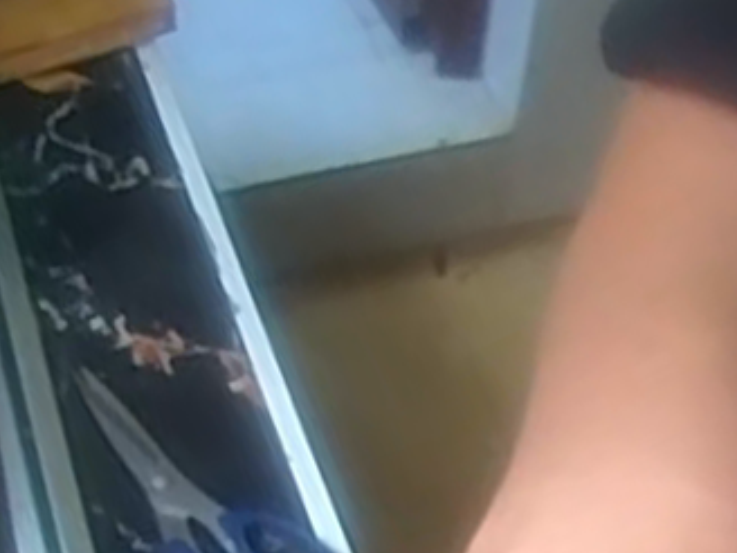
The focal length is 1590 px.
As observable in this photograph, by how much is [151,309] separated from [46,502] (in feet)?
0.509

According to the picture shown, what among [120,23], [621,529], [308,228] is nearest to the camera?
[621,529]

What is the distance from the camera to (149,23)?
0.967m

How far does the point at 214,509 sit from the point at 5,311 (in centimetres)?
16.8

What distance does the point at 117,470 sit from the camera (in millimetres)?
719

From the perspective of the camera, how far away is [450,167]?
200.5 cm

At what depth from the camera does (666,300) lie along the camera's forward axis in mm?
281

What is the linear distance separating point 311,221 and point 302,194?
0.119ft

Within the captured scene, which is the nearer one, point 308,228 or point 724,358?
point 724,358

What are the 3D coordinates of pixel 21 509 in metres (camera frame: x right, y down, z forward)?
(-0.156, 0.105, 0.704)

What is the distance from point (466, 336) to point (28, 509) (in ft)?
4.510

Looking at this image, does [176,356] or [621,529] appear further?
[176,356]

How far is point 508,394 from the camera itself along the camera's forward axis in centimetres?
206.1

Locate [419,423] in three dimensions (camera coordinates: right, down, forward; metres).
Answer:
(0.063, 0.186, 2.026)

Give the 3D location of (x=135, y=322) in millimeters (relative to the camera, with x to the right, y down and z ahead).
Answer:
(-120, 24, 814)

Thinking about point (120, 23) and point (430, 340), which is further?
point (430, 340)

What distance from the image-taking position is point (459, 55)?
2102mm

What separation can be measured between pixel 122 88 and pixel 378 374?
1093 millimetres

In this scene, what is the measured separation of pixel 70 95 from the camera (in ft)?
3.061

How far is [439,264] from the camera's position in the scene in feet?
6.639

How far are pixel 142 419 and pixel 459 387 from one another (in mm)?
1318

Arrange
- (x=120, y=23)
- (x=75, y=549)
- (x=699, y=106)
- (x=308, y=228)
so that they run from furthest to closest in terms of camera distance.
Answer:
(x=308, y=228) > (x=120, y=23) > (x=75, y=549) > (x=699, y=106)

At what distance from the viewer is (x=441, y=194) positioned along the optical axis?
2.014 meters
